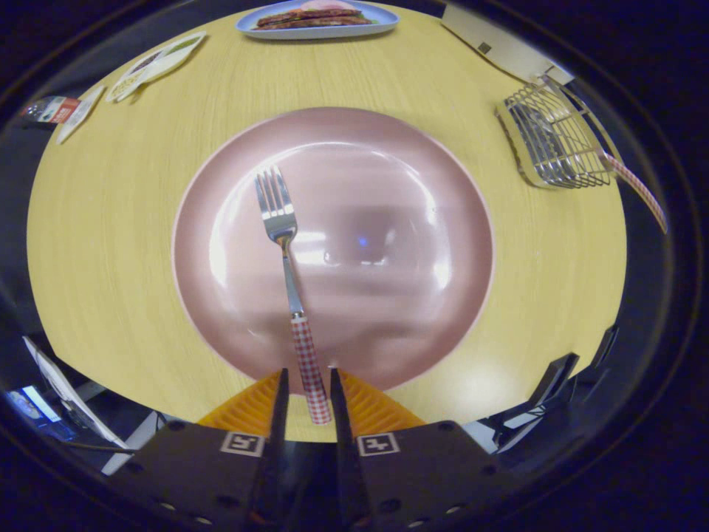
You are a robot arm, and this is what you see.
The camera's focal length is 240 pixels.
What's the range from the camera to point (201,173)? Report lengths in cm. 11.0 centimeters
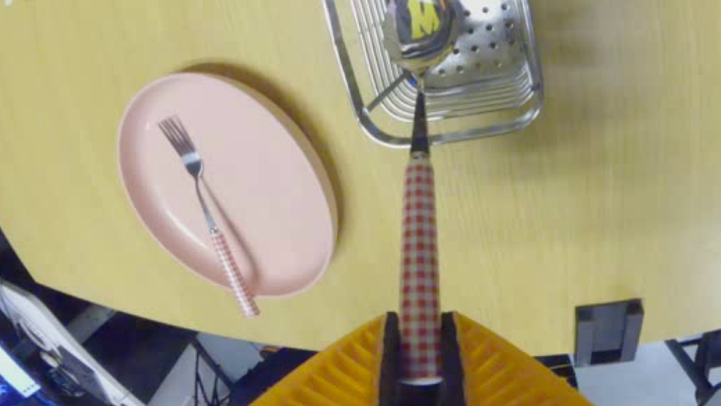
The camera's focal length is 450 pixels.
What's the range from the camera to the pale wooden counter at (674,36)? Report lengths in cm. 18.6 centimeters
